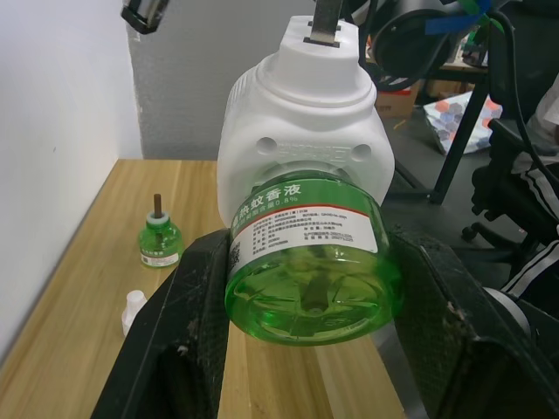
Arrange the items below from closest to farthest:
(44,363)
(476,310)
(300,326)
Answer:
(476,310), (300,326), (44,363)

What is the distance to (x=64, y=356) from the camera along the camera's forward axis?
0.255m

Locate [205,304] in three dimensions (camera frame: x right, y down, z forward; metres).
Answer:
(-0.014, 0.017, 0.064)

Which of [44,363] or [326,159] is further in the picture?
[44,363]

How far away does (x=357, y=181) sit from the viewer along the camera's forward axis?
10.1 centimetres

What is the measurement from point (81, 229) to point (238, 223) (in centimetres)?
37.7

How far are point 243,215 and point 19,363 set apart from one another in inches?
10.61

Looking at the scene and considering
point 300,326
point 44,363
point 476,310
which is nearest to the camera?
point 476,310

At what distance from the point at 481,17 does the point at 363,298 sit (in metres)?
0.238

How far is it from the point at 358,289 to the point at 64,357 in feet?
0.886

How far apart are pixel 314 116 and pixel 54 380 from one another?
269mm

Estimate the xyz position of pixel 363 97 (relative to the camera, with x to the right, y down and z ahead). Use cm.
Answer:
(2.2, -3.0, 9.3)

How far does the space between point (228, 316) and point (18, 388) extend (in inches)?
9.74

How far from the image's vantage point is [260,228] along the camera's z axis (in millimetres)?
77

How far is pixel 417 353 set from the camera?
0.239 feet

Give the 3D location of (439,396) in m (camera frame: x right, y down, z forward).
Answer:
(0.030, 0.036, 0.065)

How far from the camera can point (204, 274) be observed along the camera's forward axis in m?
0.069

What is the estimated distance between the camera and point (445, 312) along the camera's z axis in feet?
0.202

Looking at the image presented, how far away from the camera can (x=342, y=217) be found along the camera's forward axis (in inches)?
2.93

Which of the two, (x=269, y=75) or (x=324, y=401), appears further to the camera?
(x=324, y=401)

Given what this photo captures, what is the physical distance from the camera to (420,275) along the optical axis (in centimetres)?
7.0

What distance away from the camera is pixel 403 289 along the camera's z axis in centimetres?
7.7

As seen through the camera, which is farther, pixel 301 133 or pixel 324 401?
pixel 324 401
